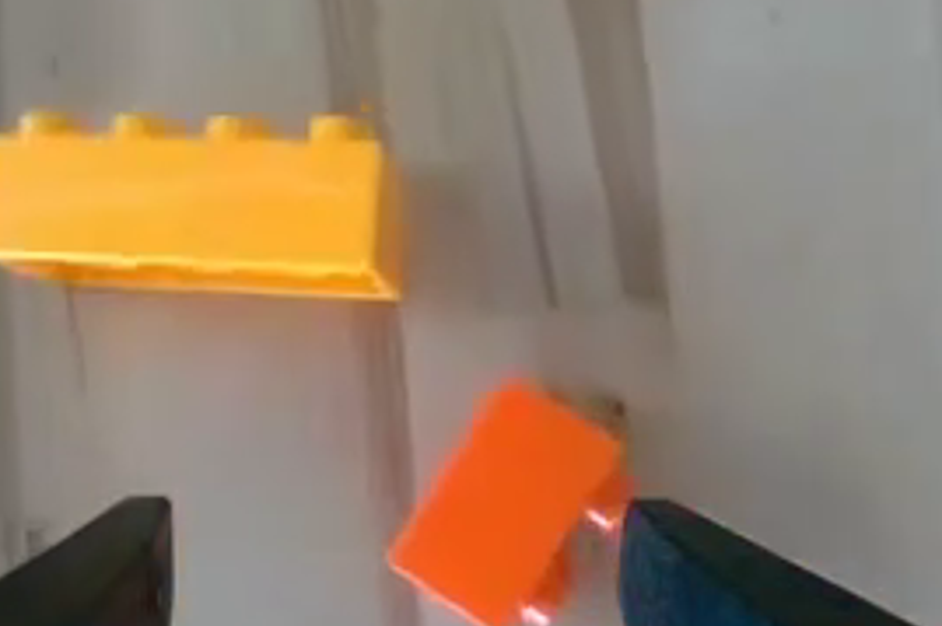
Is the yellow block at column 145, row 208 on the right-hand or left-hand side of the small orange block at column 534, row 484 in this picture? left
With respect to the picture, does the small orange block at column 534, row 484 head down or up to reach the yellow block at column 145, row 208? up
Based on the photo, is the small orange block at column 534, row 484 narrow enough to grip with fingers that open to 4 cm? yep
